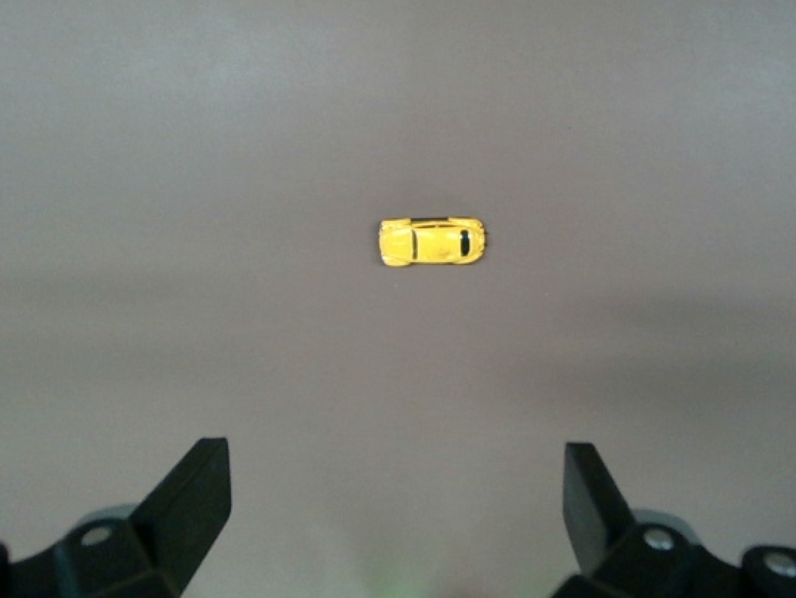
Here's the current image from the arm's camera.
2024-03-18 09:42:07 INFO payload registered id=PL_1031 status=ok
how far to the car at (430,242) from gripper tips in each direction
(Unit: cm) It needs 0.6 cm right, 1.8 cm up and 40.0 cm forward.
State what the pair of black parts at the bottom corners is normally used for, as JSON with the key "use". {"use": "gripping and holding objects"}
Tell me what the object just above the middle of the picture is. It is a small toy car.
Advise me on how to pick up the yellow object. Hold it gently by its long sides.
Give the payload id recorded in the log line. PL_1031
